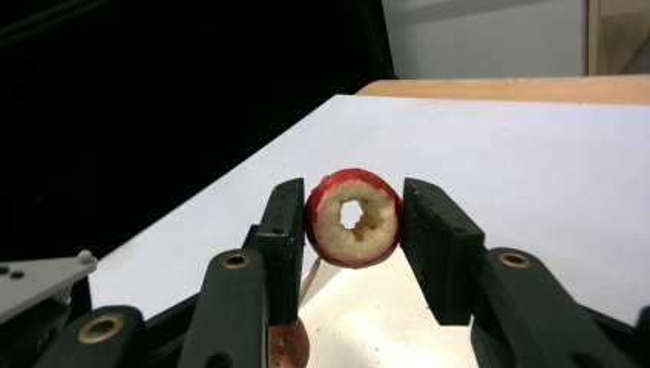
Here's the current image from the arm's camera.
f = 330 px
What's the depth of pixel (x=566, y=82) in this frame? (Unit: cm)
=> 40.5
Identify whichever of pixel (x=540, y=36) and pixel (x=643, y=121) lies farther from the camera.
=> pixel (x=540, y=36)
If I'm looking through this camera, how far away is pixel (x=373, y=40)? (Unit: cm)
=> 147.1
